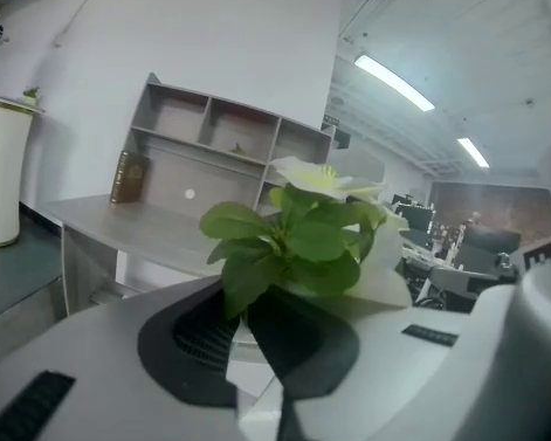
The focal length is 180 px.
- The point at (298, 80) — depth? Tell me briefly.
- Around 76.4 centimetres.
- Depth of the point at (215, 198) from the viewer? Tell me briefly.
- The depth is 79.2 centimetres.
- How far back from the lens is the point at (336, 84)? Tell me briefly.
- Somewhere near 220.3 centimetres.
